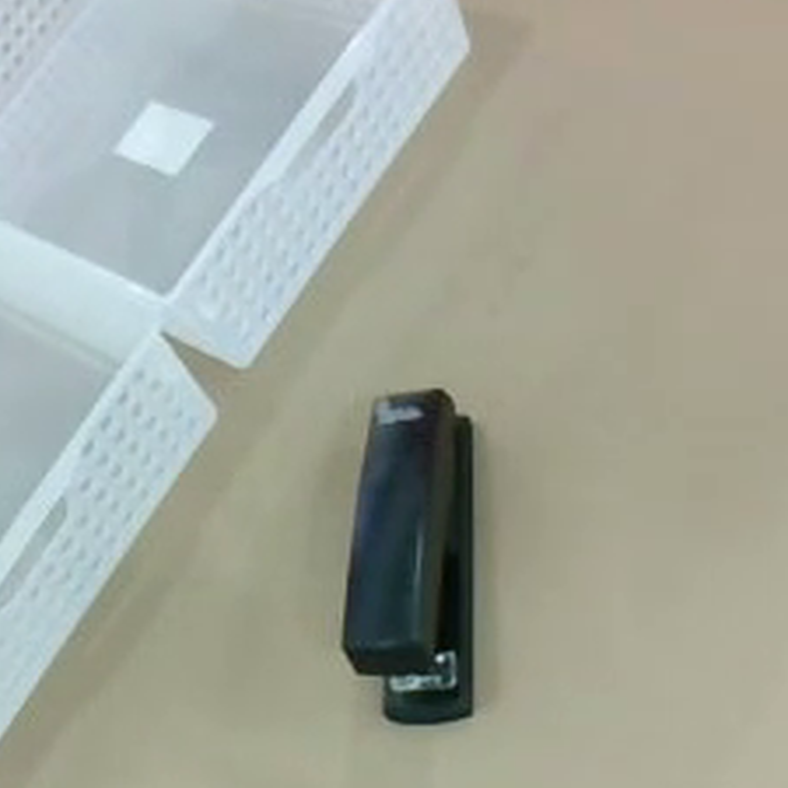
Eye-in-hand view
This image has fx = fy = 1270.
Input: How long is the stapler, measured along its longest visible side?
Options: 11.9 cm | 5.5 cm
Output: 11.9 cm
